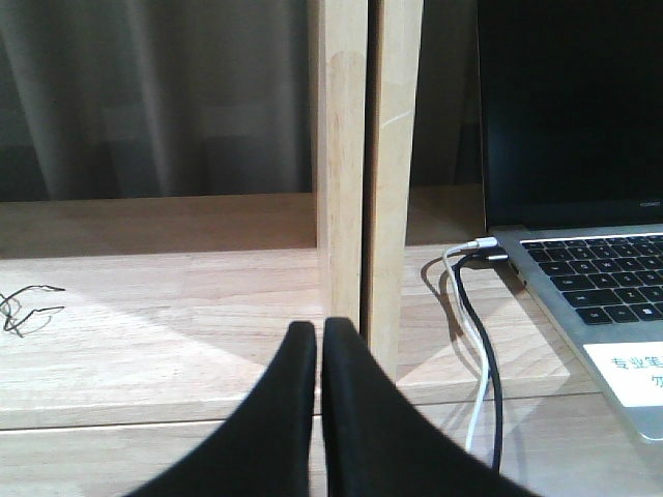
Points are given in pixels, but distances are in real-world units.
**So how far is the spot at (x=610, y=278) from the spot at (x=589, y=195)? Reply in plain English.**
The direct distance between the spot at (x=610, y=278) and the spot at (x=589, y=195) works out to 106 mm.

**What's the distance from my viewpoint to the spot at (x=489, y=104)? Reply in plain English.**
The spot at (x=489, y=104) lies at roughly 466 mm from the camera.

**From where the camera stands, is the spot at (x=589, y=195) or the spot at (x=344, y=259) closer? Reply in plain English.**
Depth-wise, of the spot at (x=589, y=195) and the spot at (x=344, y=259), the nearer is the spot at (x=344, y=259).

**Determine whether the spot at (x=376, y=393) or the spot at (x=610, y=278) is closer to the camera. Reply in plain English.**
Of the spot at (x=376, y=393) and the spot at (x=610, y=278), nearest the camera position is the spot at (x=376, y=393).

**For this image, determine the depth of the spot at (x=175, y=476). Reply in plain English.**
The picture puts the spot at (x=175, y=476) at a depth of 62 mm.

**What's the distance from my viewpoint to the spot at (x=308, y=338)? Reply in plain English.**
The distance between the lens and the spot at (x=308, y=338) is 105 mm.

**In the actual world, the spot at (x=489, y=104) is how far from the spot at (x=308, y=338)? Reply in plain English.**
From the spot at (x=489, y=104) to the spot at (x=308, y=338) it is 416 mm.

